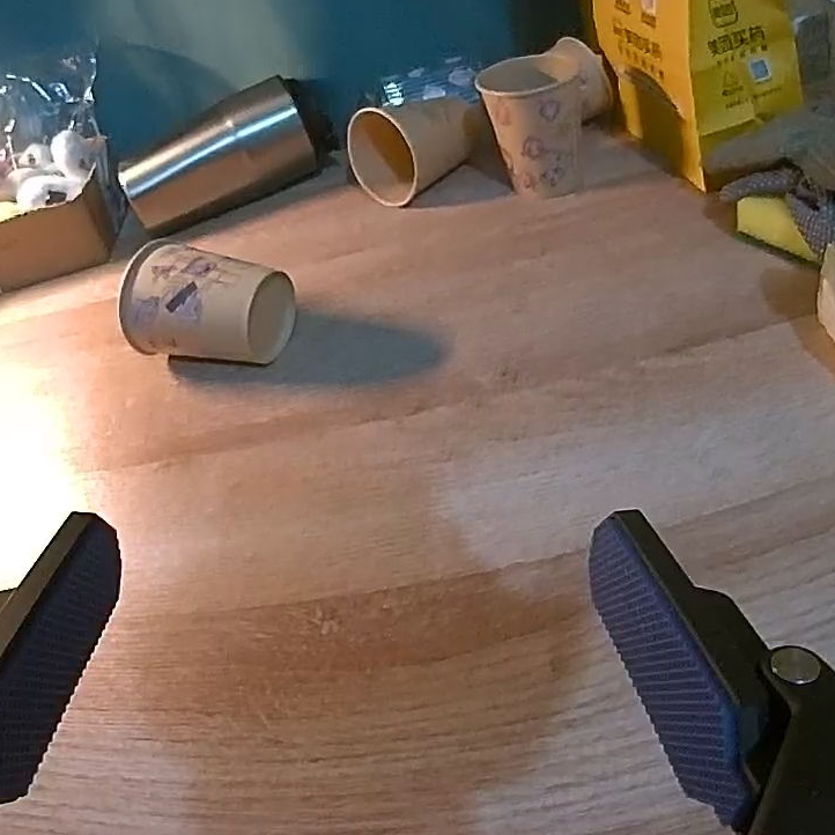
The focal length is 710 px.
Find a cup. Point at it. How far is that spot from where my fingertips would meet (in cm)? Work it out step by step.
Where the fingertips would meet: at (363, 523), depth ≈ 12.9 cm
Cup: at (187, 301), depth ≈ 37.9 cm
Ahead = object depth − fingertip depth = 37.9 − 12.9 = 25.0 cm
Right of the fingertips ≈ -9.3 cm
Down from the fingertips ≈ -5.0 cm
Total distance = √(ahead² + right² + down²) = √(25.0² + (-9.3)² + (-5.0)²) = 27.1 cm
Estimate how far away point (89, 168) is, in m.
0.577
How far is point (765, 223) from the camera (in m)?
0.353
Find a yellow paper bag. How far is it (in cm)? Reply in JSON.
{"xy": [695, 34], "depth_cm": 36.8}
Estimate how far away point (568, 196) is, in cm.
46.2
